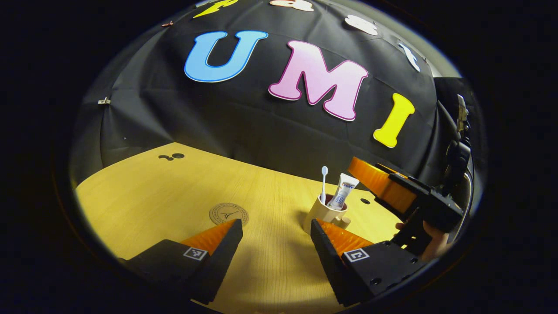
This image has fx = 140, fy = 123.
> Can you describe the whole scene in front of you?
A light wooden table stands in front of a black cloth backdrop decorated with large colourful letters. On the table are a round flat disc and a cup with a couple of items standing in it. Black gripper parts with orange fingers reach in from the bottom and the right side.
> How do point column 364, row 219 and the cup at column 326, row 214 compare, which is closer to the camera?
the cup at column 326, row 214
> What's the straight distance from point column 252, row 240 over to the round coaster at column 228, row 213?
9.0 centimeters
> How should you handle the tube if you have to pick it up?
Grip it gently so it isn't squeezed.
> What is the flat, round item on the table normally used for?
It looks like a coaster, which is normally put under a drink to protect the table.
> Estimate the distance from the camera to point column 326, row 184.
62.7 centimeters
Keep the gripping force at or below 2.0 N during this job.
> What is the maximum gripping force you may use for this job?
2.0 N
